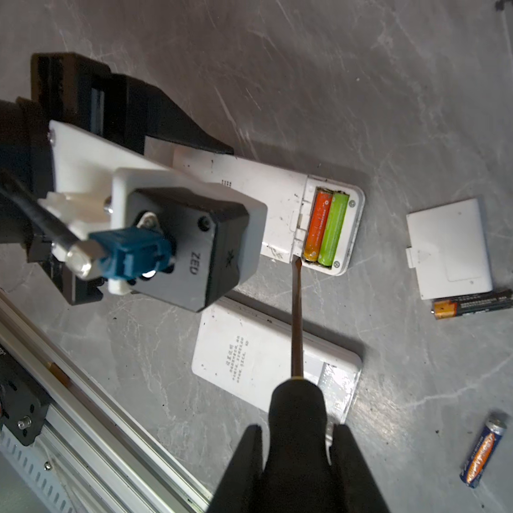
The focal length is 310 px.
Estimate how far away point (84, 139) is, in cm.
11.5
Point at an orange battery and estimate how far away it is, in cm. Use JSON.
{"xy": [323, 196], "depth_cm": 18.8}
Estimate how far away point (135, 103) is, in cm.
13.7
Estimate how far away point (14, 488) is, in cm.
37.0
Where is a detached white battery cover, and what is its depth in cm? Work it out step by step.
Pixel: (448, 257)
Opposite edges: (439, 207), (453, 296)
Apparent span = sqrt((453 - 439)^2 + (296 - 207)^2) = 90 px
Physical span ≈ 5.0 cm
Distance = focal length * physical span / apparent span = 310 * 5.0 / 90 = 17.2 cm
